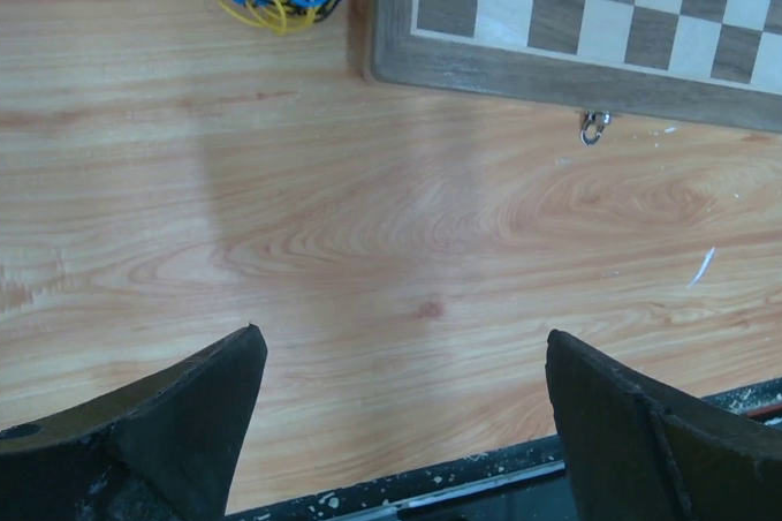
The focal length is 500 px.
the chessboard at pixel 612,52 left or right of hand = right
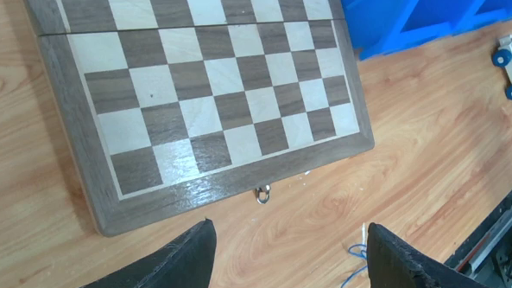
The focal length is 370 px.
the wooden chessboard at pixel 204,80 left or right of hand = left
